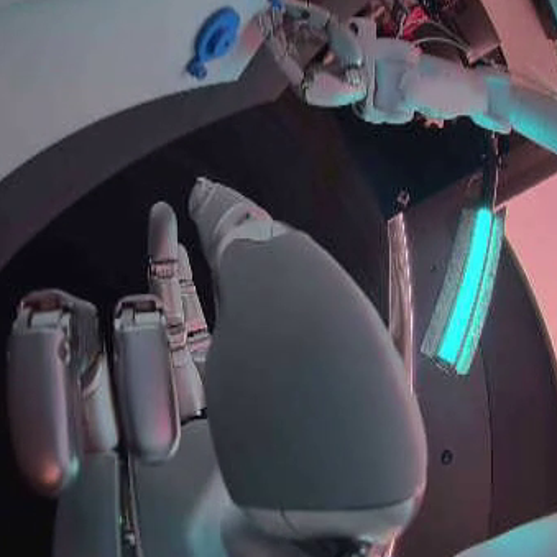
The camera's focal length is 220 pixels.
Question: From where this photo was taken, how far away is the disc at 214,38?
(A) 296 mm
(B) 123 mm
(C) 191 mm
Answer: (C) 191 mm

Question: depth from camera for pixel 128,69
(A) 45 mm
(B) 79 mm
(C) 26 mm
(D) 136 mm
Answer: (D) 136 mm

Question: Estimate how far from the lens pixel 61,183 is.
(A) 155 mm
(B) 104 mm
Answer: (A) 155 mm

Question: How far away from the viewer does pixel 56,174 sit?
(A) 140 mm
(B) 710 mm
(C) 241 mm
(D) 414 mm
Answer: (A) 140 mm

